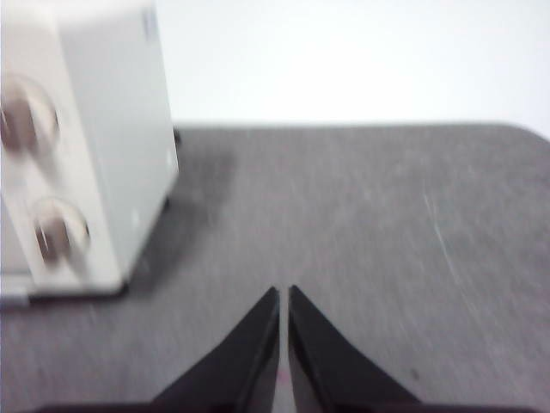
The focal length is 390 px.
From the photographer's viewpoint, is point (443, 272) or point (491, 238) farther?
point (491, 238)

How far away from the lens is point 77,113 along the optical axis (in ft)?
0.733

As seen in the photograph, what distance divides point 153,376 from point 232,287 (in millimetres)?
95

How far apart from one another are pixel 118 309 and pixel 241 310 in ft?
0.315

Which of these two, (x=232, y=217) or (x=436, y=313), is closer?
(x=436, y=313)

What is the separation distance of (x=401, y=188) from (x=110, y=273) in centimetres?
35.9

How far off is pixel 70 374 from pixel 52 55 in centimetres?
19.7

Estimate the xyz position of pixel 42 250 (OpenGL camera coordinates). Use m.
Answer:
(-0.152, -0.029, -0.247)

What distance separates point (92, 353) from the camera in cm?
26.9

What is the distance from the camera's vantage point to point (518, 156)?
0.597 meters

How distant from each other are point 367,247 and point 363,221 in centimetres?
4.9

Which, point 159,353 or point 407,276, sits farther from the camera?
point 407,276

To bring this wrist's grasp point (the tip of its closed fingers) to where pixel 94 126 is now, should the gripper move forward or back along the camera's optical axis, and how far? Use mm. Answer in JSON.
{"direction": "forward", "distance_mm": 118}

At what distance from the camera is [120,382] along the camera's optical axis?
0.250 m

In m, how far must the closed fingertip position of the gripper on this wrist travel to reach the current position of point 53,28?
0.190

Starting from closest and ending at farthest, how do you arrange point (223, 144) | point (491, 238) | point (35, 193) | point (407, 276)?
point (35, 193) < point (407, 276) < point (491, 238) < point (223, 144)

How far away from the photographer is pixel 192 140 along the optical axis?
640 millimetres

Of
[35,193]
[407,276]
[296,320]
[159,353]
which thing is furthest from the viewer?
[407,276]

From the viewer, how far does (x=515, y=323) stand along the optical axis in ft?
0.975

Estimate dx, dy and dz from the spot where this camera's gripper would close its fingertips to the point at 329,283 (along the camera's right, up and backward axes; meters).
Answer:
(0.040, -0.038, -0.211)

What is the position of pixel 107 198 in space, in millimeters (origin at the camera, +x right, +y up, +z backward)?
(-117, 5, -262)

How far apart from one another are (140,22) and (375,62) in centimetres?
44.7

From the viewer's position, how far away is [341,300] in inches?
12.45

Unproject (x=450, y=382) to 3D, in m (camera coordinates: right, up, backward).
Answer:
(0.109, -0.115, -0.252)

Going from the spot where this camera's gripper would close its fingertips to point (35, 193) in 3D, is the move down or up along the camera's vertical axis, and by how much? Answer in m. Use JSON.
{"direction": "up", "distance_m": 0.037}

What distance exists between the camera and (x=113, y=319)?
29.6cm

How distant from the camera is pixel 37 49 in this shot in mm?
206
